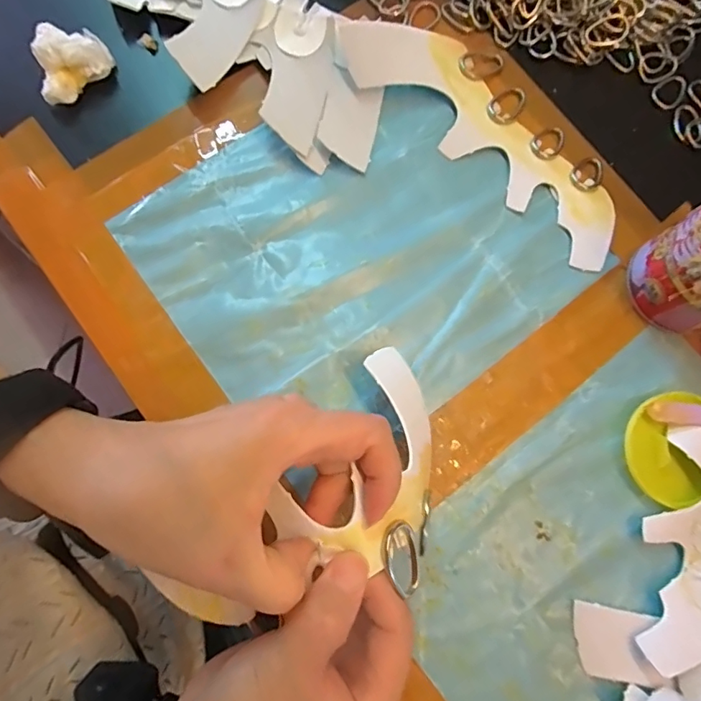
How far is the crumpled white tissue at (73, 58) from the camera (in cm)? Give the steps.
Opposite edges: (36, 60), (115, 60)
Physical size ≈ 5.0 cm
Apparent size = 115 - 36 = 79 px
Focal length ≈ 490 px
Distance from the camera = focal length * physical size / apparent size = 490 * 5.0 / 79 = 31.0 cm
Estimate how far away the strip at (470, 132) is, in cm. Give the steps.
Opposite edges: (340, 17), (611, 243)
Physical size ≈ 22.7 cm
Apparent size = sqrt((611 - 340)^2 + (243 - 17)^2) = 353 px
Distance from the camera = focal length * physical size / apparent size = 490 * 22.7 / 353 = 31.5 cm
